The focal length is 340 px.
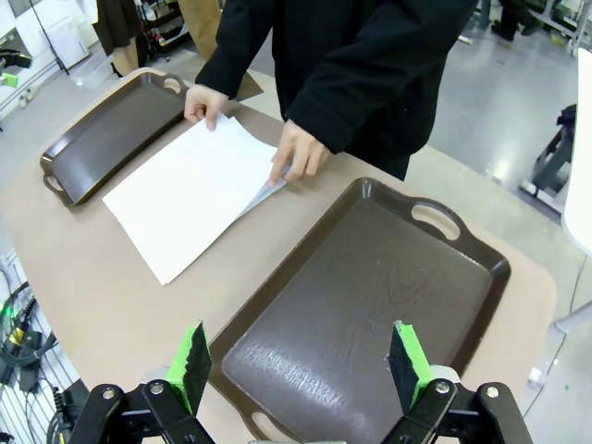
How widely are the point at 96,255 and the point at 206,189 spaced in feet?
0.784

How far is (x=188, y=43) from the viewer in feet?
8.795

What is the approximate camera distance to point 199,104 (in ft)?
2.062

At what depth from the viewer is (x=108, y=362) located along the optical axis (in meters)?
0.428

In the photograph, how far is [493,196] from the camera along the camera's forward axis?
63.99 inches

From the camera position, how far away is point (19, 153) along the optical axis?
2258 mm

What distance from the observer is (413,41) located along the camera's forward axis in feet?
1.325

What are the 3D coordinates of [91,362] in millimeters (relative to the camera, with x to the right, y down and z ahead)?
(-325, 205, 427)

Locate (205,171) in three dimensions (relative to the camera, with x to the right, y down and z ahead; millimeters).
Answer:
(-172, -112, 603)

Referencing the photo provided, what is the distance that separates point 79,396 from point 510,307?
31.65 inches

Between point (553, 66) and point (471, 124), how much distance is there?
1.796 meters

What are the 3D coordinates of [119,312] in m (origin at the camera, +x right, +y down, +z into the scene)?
(-0.283, 0.128, 0.469)

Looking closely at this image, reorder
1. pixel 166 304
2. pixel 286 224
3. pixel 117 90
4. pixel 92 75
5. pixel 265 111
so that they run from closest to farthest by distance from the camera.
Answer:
pixel 166 304 < pixel 286 224 < pixel 117 90 < pixel 265 111 < pixel 92 75

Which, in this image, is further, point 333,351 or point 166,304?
point 166,304

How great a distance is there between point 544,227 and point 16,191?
2.283m

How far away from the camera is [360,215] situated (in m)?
0.519

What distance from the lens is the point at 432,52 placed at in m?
0.426

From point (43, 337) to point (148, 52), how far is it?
2874mm

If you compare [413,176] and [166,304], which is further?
[413,176]

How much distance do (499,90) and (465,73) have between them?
30.2 cm

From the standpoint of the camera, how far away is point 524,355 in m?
0.386

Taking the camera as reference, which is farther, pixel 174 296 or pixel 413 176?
pixel 413 176

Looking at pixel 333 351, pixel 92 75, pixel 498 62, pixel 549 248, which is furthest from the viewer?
pixel 92 75
